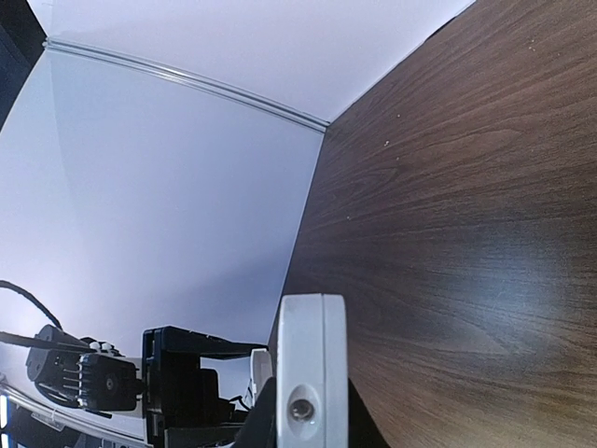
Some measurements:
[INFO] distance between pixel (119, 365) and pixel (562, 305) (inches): 12
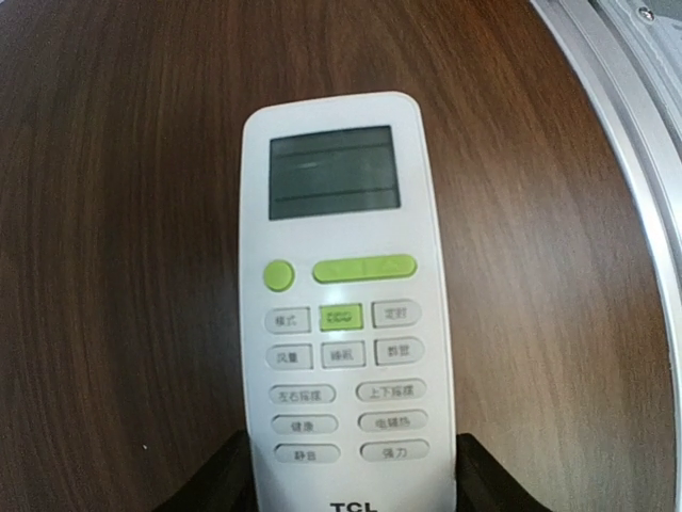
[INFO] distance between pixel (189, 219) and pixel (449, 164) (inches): 4
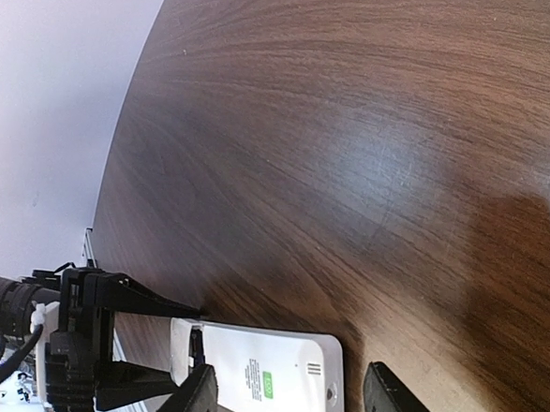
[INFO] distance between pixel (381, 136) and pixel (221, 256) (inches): 5
